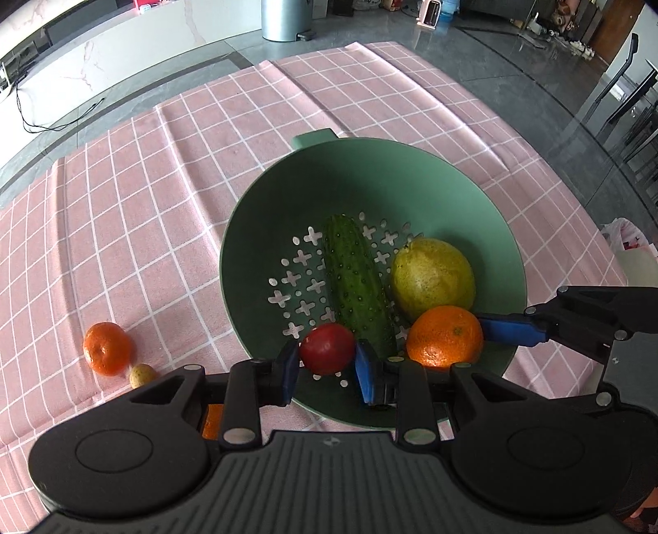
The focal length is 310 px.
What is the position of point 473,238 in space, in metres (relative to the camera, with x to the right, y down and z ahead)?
(0.112, -0.028, 0.220)

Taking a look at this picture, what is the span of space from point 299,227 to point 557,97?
83.44 inches

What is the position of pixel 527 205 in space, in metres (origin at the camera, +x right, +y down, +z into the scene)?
(0.236, -0.083, 0.307)

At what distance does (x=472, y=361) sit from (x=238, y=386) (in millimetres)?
125

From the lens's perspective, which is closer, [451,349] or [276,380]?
[276,380]

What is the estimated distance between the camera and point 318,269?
0.26m

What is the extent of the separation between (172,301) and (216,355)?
6.0 cm

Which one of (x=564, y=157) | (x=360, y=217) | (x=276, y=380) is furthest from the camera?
(x=564, y=157)

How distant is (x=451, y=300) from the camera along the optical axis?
0.19 metres

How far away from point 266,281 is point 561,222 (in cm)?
36.0

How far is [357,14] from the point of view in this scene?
1.38m

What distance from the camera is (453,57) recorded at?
4.069 ft

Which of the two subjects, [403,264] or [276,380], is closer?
[276,380]

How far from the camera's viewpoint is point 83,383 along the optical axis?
18.9cm

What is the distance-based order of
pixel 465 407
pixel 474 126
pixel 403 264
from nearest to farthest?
pixel 465 407 → pixel 403 264 → pixel 474 126

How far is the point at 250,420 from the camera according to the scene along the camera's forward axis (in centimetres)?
6.6

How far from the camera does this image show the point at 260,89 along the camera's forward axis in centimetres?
34.6

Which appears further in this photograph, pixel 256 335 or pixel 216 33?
pixel 216 33

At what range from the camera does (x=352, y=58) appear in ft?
1.31

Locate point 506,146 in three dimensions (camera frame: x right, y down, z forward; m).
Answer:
(0.245, -0.179, 0.349)

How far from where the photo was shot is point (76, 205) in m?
0.26

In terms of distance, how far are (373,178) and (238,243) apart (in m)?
0.12

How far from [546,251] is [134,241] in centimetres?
43.4
